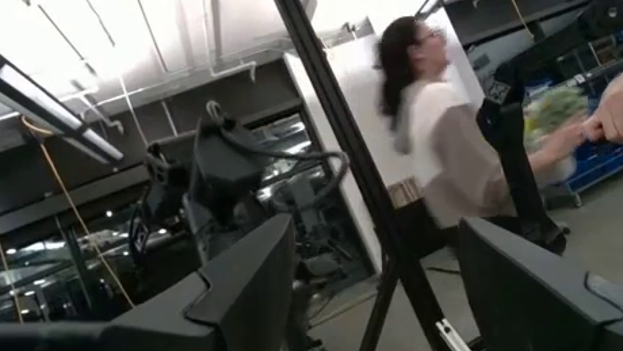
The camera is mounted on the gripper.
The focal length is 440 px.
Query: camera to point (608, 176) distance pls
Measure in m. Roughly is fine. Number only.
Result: 4.9
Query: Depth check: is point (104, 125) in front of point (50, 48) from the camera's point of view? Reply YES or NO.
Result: NO
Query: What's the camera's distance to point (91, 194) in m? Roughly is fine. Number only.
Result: 4.9
